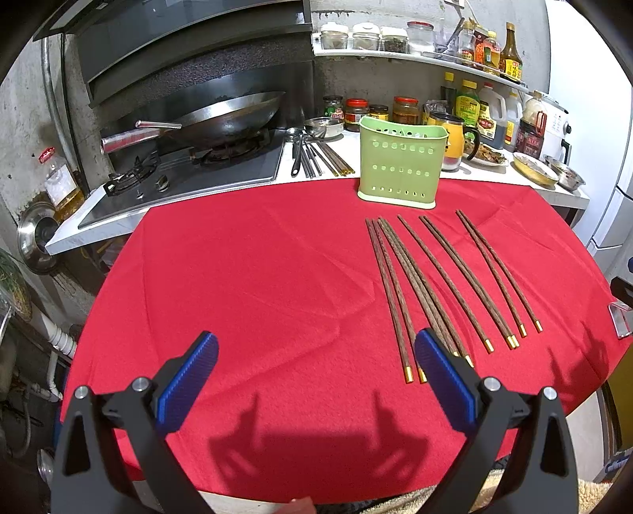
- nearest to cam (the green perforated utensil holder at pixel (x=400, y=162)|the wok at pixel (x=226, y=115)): The green perforated utensil holder
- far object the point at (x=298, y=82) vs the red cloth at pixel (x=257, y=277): The point at (x=298, y=82)
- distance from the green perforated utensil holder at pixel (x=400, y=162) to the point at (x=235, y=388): 377 millimeters
